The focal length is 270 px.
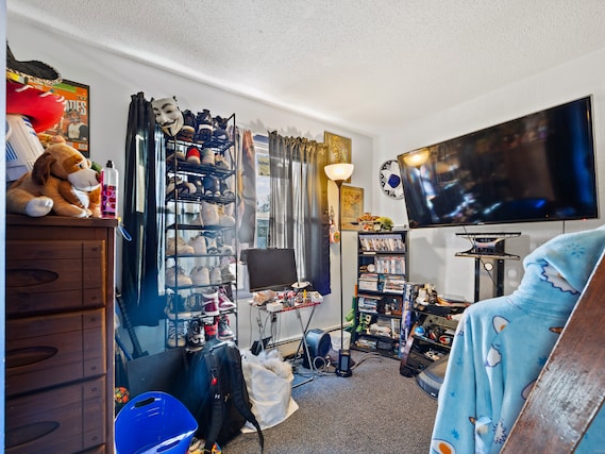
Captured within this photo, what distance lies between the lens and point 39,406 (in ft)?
2.09

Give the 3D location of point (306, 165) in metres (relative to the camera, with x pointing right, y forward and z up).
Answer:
(0.04, 2.90, 0.66)

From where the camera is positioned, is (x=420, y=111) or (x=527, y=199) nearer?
(x=527, y=199)

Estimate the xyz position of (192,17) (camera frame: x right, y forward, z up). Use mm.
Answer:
(-672, 1634, 1278)

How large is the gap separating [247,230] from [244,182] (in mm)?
439

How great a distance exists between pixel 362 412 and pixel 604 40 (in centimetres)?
303

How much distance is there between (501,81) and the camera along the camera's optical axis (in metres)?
2.43

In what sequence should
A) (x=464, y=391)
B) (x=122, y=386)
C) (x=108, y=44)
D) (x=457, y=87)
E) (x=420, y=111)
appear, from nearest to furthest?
(x=464, y=391) < (x=122, y=386) < (x=108, y=44) < (x=457, y=87) < (x=420, y=111)

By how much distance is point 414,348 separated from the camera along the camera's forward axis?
8.04 ft

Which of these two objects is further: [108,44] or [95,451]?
[108,44]

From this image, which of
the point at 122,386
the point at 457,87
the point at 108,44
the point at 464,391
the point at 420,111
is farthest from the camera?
the point at 420,111

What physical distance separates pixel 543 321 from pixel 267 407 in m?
1.64

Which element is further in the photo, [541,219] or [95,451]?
[541,219]

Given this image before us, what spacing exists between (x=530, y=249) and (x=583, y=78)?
1335mm

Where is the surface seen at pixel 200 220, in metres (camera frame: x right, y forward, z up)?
(-0.79, 2.06, 0.05)

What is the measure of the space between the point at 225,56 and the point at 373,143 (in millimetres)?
2208

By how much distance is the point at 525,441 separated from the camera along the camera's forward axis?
1.58 feet

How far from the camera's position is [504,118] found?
2525 millimetres

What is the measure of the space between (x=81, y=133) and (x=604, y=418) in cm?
263

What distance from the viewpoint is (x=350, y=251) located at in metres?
3.37

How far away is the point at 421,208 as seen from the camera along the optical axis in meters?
2.64

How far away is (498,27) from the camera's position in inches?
70.3

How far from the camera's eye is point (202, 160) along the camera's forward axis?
2031 mm
